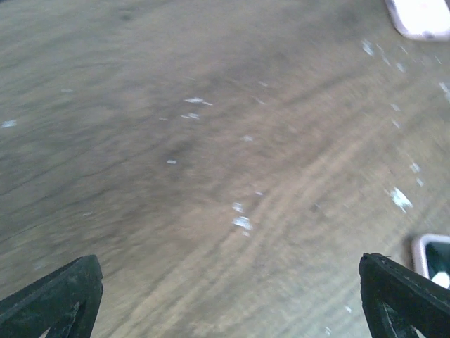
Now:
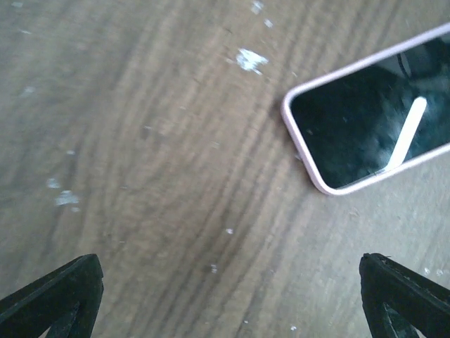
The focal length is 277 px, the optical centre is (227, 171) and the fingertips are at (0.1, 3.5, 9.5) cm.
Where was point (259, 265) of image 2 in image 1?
out of view
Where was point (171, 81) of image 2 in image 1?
[344, 184]
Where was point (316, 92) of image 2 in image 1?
[445, 246]
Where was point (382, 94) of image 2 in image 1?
out of view
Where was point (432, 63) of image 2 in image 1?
out of view
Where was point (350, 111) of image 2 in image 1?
out of view
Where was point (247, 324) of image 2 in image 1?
out of view
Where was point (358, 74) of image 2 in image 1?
out of view
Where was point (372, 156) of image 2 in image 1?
out of view
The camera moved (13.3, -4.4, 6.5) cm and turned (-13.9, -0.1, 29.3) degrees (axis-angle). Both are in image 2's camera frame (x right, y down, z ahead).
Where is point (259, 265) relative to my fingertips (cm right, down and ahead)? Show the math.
Same point in image 1: out of view, so can't triangulate
Estimated depth ≈ 18.0 cm
Right of the camera = (x - centre x) * depth / focal length = (259 - 227) * 18.0 / 277 = 2.1 cm
Down from the camera = (y - centre y) * depth / focal length = (265 - 171) * 18.0 / 277 = 6.1 cm
From the fingertips = (right, down, depth) - fingertips = (2.1, 6.1, 18.0) - (0.1, 3.5, 9.5) = (2.0, 2.6, 8.5) cm
Between the fingers? no
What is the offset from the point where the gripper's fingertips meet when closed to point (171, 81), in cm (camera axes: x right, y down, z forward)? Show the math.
Same point in image 1: (344, 184)
Lens distortion: small
Corrected for the turn = (344, 184) rotated by (13.9, 0.1, -29.3) degrees = (323, 56)
Disparity in x = 323 - 171 = 152 px
Pixels from centre = 323 - 227 = 96 px
Depth = (focal length * move right - pixels from centre * move ahead) / disparity = (277 * 13.3 - 96 * 6.5) / 152 = (3684.1 - 624) / 152 = 3060.1 / 152 = 20.1 cm
Right of the camera = (x - centre x) * depth / focal length = (171 - 227) * 20.1 / 277 = -4.1 cm
Down from the camera = (y - centre y) * depth / focal length = (81 - 171) * 20.1 / 277 = -6.5 cm
From the fingertips = (right, down, depth) - fingertips = (-4.1, -6.5, 20.1) - (0.1, 3.5, 9.5) = (-4.2, -10.0, 10.6) cm
Between the fingers? no
